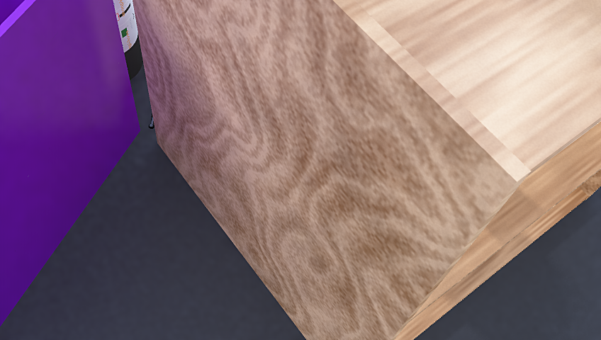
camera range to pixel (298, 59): 27.8 centimeters.
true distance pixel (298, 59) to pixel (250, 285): 28.5 centimeters.
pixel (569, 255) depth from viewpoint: 56.4 centimeters.
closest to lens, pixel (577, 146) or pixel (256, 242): Pixel (577, 146).
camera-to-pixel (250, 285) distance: 52.0 centimeters.
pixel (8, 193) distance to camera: 42.0 centimeters.
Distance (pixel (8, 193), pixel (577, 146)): 37.7 centimeters.
